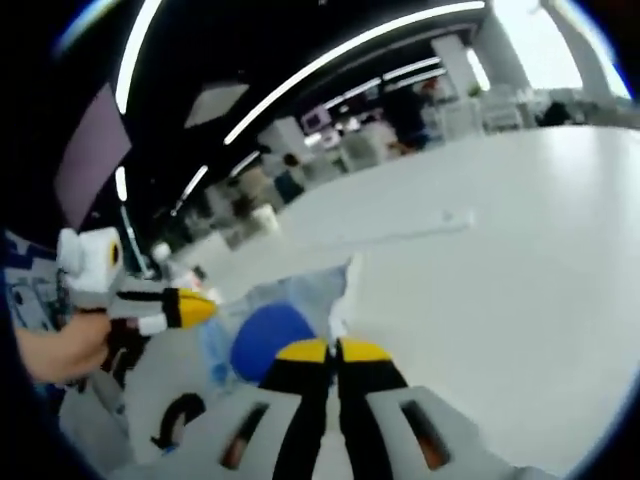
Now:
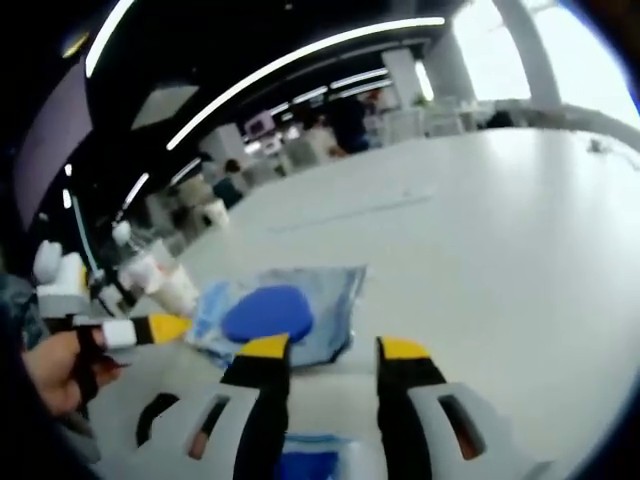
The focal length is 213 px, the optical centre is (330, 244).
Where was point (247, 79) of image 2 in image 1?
[297, 75]
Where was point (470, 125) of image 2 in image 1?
[528, 116]
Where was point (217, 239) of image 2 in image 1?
[265, 245]
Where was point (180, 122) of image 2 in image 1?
[234, 119]
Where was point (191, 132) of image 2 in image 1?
[247, 128]
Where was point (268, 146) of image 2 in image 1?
[326, 140]
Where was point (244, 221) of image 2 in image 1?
[292, 228]
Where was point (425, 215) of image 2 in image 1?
[457, 252]
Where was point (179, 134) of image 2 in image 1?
[235, 130]
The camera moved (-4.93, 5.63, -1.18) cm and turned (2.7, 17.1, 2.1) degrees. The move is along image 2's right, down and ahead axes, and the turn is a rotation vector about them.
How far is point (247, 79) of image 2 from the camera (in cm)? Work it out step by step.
In image 1: (297, 75)
Lens distortion: too large to triangulate
Depth ≈ 273.6 cm
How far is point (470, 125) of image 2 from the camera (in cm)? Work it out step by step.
In image 1: (528, 116)
Lens distortion: too large to triangulate
Depth ≈ 204.1 cm
